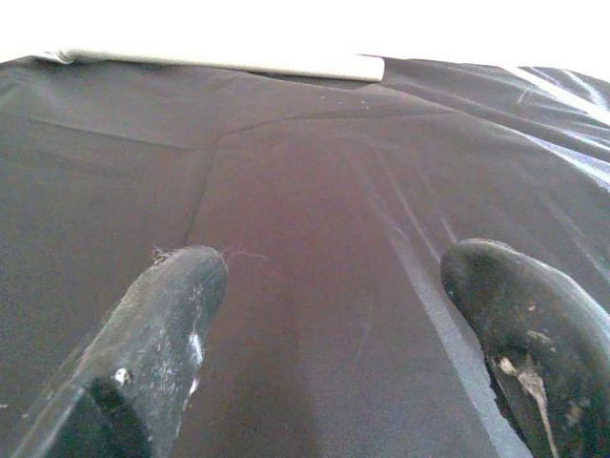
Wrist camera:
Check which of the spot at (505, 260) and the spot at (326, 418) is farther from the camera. The spot at (326, 418) is further.
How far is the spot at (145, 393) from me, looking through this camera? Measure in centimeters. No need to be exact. The spot at (145, 393) sits about 6 cm away.
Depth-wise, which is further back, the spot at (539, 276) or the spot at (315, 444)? I'd go with the spot at (315, 444).
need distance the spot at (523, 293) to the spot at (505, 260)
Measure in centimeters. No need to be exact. Approximately 1 cm.
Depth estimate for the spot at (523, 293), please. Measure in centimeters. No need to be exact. The spot at (523, 293) sits about 7 cm away.
